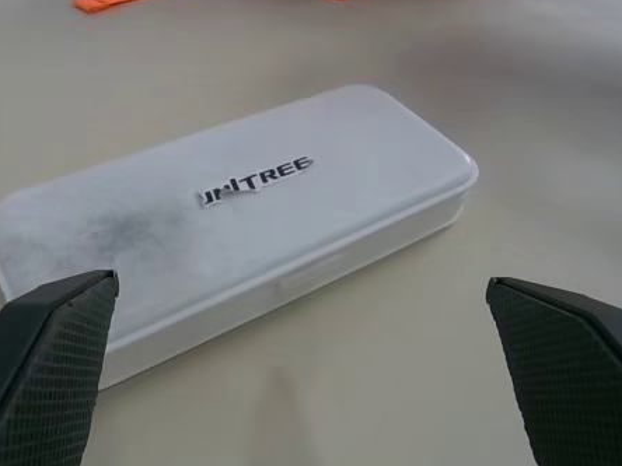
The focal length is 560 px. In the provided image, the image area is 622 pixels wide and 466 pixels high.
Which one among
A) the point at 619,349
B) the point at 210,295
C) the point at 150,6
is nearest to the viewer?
the point at 619,349

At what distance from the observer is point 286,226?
0.611 feet

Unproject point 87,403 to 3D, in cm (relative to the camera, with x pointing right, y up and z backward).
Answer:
(-3.5, -2.7, -8.3)

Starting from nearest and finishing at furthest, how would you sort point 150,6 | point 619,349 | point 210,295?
point 619,349
point 210,295
point 150,6

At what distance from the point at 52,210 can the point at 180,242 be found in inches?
1.78

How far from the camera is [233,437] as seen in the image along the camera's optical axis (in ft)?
0.524

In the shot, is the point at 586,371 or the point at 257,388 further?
the point at 257,388

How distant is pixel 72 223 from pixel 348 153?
0.106m

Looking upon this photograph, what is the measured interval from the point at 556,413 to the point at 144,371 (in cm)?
12.6

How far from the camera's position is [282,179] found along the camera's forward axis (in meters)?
0.203

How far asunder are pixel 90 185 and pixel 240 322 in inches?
2.84

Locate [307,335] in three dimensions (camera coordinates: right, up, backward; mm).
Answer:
(-1, -35, -186)

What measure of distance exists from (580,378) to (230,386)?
0.116 metres

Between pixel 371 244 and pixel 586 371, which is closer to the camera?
pixel 586 371

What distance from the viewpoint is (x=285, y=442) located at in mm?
160

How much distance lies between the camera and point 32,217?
17.5cm

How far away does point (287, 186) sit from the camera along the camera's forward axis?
0.660 ft

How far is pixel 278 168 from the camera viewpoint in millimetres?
208

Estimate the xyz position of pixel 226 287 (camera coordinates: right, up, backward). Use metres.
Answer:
(-0.026, -0.016, -0.164)

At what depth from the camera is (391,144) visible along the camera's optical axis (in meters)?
0.226

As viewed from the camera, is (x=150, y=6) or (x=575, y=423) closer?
(x=575, y=423)

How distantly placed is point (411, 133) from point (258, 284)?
103mm

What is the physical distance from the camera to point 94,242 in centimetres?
17.0
